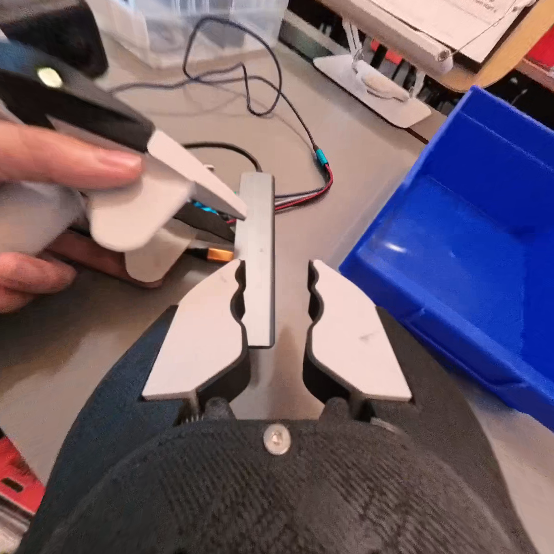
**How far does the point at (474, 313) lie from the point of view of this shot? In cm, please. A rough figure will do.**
24

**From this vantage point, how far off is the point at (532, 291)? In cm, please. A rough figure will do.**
26

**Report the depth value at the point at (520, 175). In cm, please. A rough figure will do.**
29

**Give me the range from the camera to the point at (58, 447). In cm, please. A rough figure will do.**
12

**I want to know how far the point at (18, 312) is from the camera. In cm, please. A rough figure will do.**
14

